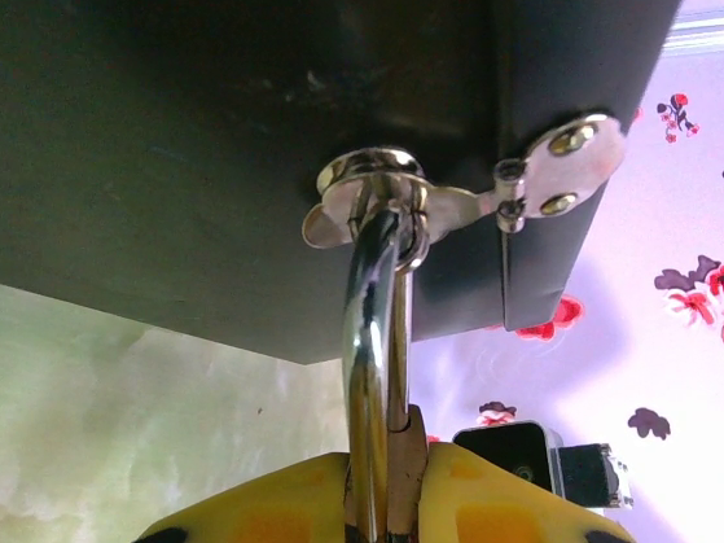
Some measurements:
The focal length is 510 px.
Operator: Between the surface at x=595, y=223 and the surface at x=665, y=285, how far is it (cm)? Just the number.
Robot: 10.9
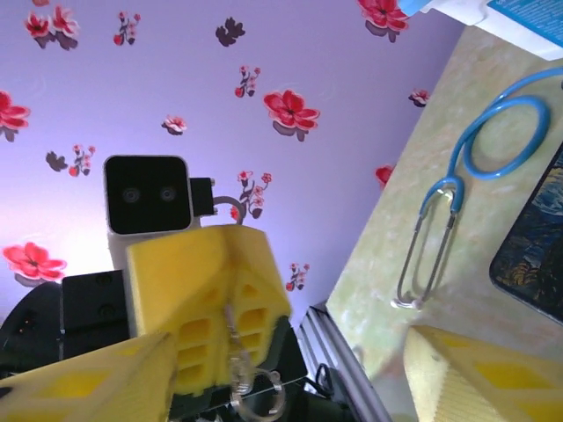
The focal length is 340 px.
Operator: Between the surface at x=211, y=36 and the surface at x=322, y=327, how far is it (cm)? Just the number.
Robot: 59.4
